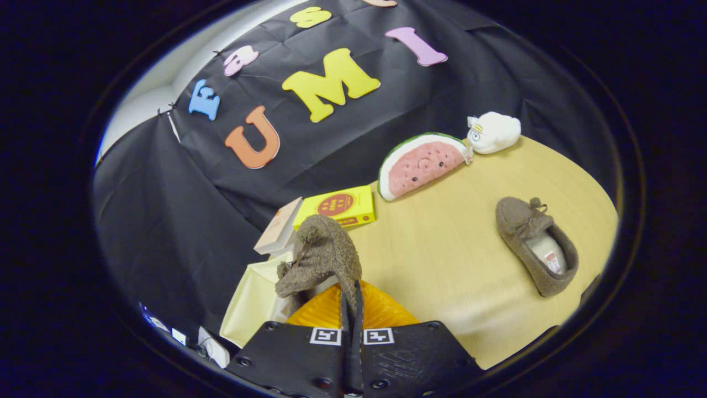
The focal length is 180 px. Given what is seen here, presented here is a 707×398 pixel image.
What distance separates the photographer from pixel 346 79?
583 millimetres

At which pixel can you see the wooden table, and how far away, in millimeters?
[453,265], 272 millimeters

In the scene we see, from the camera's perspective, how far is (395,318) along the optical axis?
81mm

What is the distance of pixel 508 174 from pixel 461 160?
161mm

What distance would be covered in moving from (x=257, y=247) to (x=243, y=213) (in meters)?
0.567

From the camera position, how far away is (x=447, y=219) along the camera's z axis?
0.378 m

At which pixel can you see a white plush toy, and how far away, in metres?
(492, 132), 0.381 metres

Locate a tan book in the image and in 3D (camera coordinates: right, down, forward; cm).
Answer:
[278,226], at (-30.2, 10.8, 61.8)

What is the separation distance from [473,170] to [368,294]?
0.529 meters

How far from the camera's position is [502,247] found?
9.22 inches

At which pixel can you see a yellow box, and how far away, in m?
(338, 207), 0.563 m

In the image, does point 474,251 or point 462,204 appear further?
point 462,204

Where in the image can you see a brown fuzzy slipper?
(323, 256)

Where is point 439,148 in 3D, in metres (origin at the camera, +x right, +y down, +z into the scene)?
(0.229, -0.174, 0.448)

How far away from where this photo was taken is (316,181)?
868 millimetres

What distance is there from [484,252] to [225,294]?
1.278 meters

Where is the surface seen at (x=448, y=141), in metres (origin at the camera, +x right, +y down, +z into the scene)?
(0.256, -0.198, 0.433)

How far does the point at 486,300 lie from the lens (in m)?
0.175

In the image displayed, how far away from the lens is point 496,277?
0.197 m

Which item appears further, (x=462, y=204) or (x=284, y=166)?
(x=284, y=166)

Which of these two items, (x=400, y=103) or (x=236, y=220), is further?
(x=236, y=220)

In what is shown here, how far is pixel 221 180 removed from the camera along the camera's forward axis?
2.877 feet

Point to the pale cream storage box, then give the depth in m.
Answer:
[252, 301], 0.301 m
